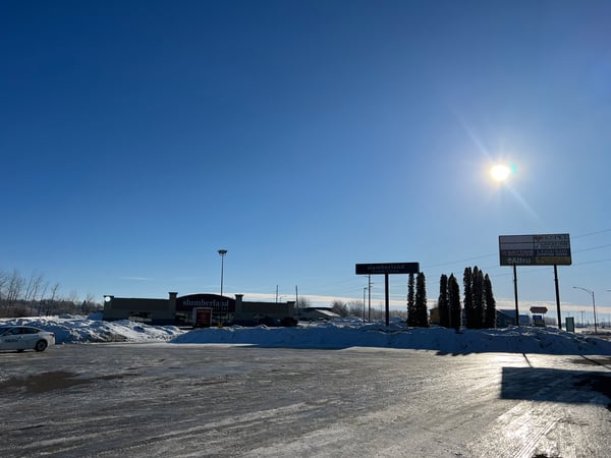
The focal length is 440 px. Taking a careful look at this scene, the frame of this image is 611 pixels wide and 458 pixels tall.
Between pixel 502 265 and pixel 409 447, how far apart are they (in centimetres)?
4591

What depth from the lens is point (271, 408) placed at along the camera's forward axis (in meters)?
9.38

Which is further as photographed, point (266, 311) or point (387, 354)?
point (266, 311)

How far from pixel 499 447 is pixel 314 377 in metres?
8.41

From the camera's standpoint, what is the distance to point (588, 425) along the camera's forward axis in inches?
327

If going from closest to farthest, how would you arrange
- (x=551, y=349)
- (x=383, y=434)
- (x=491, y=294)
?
(x=383, y=434) < (x=551, y=349) < (x=491, y=294)

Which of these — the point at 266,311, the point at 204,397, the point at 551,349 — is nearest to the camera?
the point at 204,397

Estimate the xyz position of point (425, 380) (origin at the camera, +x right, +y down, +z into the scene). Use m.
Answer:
(3.90, 4.93, 14.37)

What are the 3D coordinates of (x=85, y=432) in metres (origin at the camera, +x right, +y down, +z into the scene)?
(-3.66, 3.37, 7.31)

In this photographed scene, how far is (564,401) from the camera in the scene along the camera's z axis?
1087 cm

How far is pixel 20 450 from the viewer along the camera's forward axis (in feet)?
20.6

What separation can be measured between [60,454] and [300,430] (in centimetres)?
366

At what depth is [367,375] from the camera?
50.6 feet

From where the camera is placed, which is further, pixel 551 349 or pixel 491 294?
pixel 491 294

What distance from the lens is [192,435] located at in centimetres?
719

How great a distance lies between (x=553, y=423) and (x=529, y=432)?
1043mm

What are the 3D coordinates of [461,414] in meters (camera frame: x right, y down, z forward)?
(3.25, 3.87, 9.17)

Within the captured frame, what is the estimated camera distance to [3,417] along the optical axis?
8.33 m

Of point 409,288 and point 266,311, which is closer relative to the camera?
point 409,288

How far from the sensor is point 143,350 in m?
25.9

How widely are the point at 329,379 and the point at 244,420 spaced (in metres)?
6.29

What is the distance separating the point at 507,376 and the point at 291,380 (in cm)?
802

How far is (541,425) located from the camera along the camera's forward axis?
8.20m
